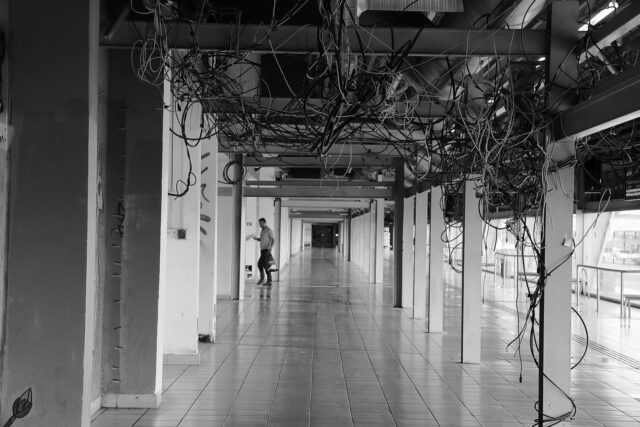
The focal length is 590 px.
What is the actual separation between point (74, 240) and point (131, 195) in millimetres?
1221

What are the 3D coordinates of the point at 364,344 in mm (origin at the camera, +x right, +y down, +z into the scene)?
(544, 1603, 7184)

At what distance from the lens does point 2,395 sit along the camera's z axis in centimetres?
320

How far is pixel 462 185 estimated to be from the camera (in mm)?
6422

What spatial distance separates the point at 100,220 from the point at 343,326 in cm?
487

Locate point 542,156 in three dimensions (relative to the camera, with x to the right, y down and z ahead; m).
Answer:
(1.50, -0.38, 3.96)

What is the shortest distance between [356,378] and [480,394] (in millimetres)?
1121

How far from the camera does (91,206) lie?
3289 mm

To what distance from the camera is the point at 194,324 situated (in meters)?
5.93

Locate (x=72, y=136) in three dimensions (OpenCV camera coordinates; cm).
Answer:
(-137, -43, 326)

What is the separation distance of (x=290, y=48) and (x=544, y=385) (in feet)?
8.75

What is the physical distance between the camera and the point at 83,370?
321cm

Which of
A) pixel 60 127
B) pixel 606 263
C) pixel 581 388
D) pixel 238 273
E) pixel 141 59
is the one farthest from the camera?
pixel 606 263

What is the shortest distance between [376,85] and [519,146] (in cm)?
118

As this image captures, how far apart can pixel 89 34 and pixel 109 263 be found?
5.83ft

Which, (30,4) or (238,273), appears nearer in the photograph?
(30,4)

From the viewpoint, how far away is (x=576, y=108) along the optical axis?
344 centimetres

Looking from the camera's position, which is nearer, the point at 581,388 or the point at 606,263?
the point at 581,388

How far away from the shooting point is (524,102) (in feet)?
13.7

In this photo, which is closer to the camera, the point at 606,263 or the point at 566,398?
the point at 566,398

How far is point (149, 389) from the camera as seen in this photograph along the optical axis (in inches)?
174

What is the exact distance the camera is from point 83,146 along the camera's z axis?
3.26m

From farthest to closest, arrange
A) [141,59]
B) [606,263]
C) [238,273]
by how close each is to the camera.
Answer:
[606,263] > [238,273] > [141,59]
